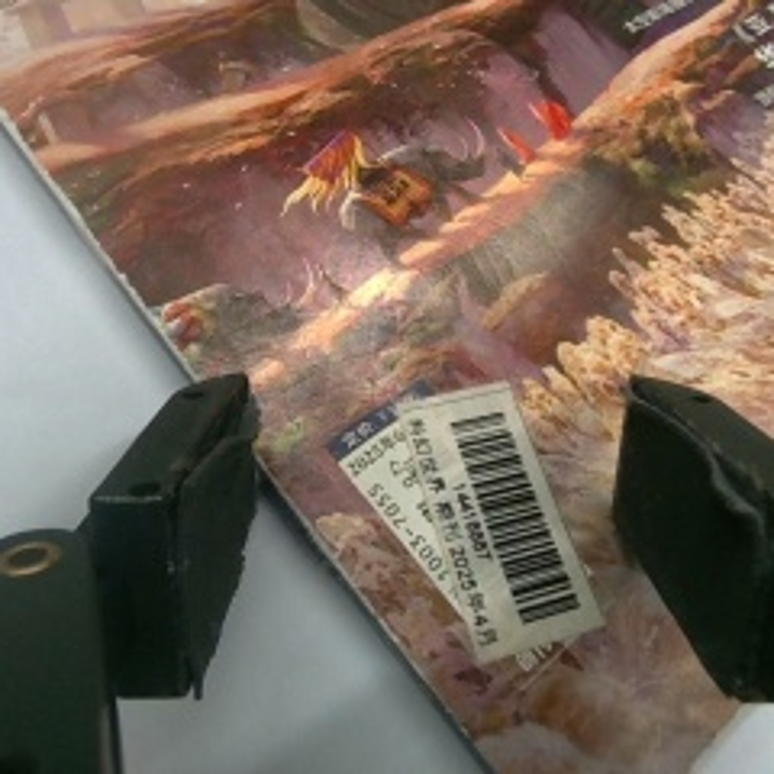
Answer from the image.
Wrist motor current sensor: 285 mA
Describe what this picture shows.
Two black gripper jaws are open over a colorful illustrated magazine or book with a barcode label, lying on a pale surface.

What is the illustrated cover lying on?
A pale, plain surface

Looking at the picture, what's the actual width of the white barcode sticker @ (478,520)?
Width-wise, the white barcode sticker @ (478,520) comes in at 0.020 m.

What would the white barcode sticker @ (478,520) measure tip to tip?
Lengthwise, the white barcode sticker @ (478,520) comes in at around 0.041 m.

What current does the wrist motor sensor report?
285 mA

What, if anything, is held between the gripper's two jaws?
Nothing is clearly gripped

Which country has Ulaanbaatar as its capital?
Mongolia

